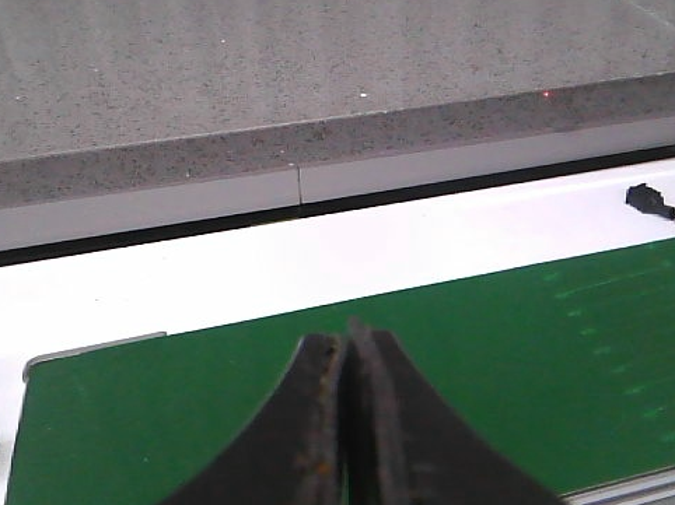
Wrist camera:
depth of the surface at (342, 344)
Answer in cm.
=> Approx. 11.5cm.
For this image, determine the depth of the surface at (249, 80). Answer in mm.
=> Approx. 608mm.
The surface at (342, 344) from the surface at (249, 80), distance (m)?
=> Approx. 0.527m.
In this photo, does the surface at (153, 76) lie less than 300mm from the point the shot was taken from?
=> No.
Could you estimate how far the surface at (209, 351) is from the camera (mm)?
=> Approx. 391mm.
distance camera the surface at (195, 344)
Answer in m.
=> Approx. 0.397m.
